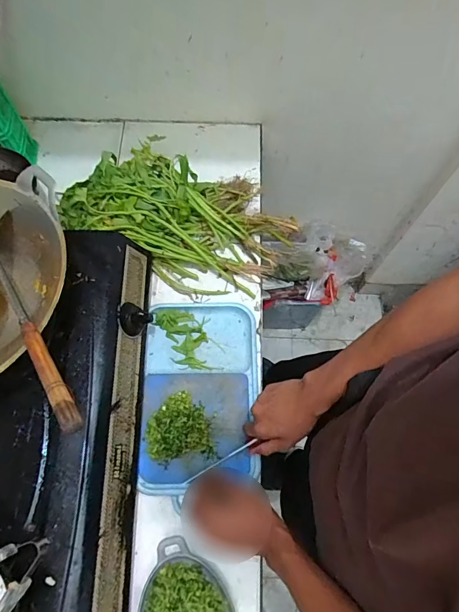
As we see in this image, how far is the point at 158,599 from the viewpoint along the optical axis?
0.565m

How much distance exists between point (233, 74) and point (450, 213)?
68.9 cm

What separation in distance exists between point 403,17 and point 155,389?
761 millimetres

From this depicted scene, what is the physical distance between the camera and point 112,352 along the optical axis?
606 mm

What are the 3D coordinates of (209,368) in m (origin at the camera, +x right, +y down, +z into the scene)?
(-0.033, 0.106, 0.691)

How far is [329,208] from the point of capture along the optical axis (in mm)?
1171

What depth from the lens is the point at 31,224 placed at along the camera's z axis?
0.578 m

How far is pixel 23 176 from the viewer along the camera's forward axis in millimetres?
535

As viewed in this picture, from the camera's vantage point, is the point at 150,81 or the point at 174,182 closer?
the point at 174,182

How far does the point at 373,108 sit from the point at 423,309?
2.113 feet

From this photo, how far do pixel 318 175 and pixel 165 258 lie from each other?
1.783 feet

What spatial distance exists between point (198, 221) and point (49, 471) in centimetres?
48.9

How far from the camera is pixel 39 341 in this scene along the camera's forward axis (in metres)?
0.456

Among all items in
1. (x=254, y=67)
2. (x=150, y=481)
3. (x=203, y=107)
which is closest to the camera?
(x=150, y=481)

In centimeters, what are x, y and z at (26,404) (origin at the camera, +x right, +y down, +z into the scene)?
(-27.4, 13.3, 54.9)

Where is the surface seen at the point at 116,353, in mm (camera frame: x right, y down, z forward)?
(-171, 71, 611)

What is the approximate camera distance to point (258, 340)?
0.720m

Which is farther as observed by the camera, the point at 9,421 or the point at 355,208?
the point at 355,208

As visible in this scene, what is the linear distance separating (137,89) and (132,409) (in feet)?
2.196

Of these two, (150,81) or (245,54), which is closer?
(245,54)

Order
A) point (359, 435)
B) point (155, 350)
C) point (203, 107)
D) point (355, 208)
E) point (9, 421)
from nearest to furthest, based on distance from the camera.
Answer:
point (359, 435)
point (9, 421)
point (155, 350)
point (203, 107)
point (355, 208)

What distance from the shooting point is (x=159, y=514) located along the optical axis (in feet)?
2.062

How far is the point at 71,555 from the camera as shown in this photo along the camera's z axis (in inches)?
19.45
